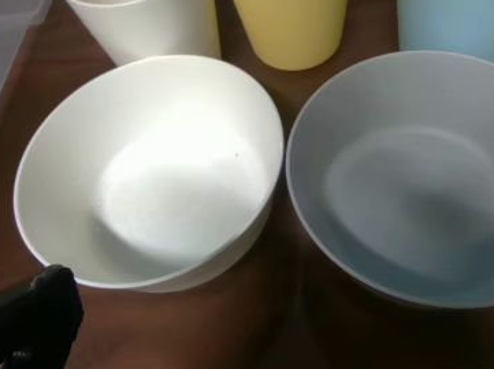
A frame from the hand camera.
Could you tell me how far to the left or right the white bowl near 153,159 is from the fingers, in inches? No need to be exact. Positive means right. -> -3
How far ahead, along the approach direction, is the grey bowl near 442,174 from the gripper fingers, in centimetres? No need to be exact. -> 13
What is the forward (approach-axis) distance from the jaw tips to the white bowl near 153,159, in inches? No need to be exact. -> 6
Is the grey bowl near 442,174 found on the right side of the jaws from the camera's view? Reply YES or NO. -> YES
